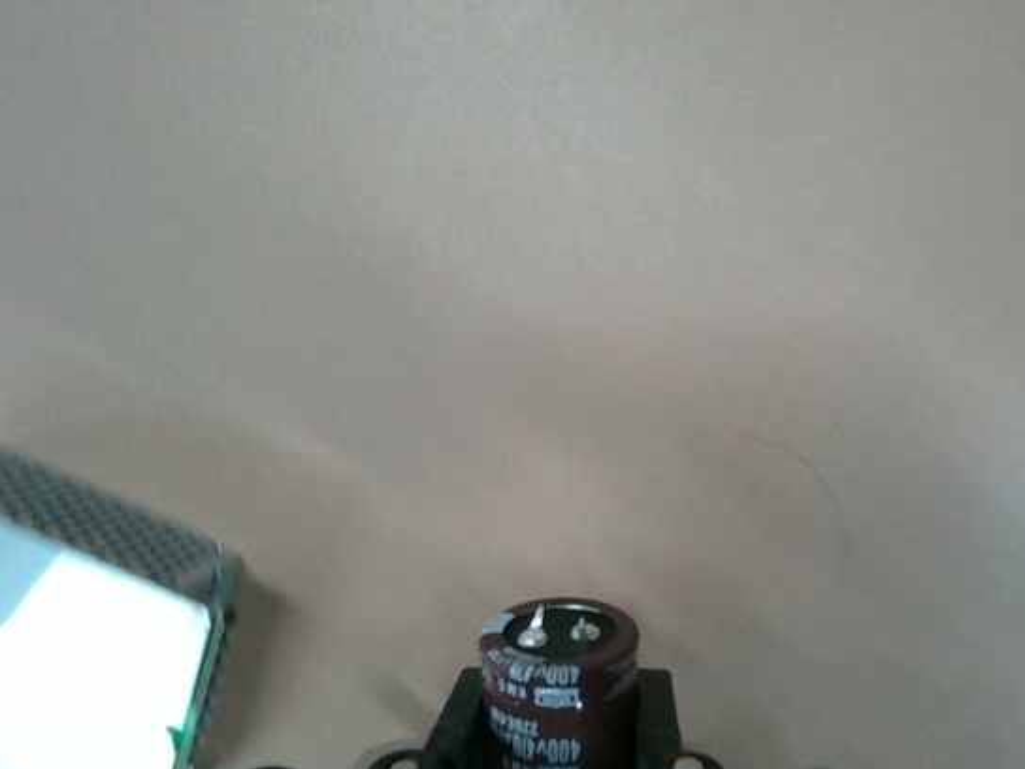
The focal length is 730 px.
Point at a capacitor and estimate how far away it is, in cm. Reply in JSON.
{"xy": [558, 654], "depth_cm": 13.2}
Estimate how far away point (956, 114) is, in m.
0.210
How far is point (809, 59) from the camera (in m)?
0.211
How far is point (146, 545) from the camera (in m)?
0.256
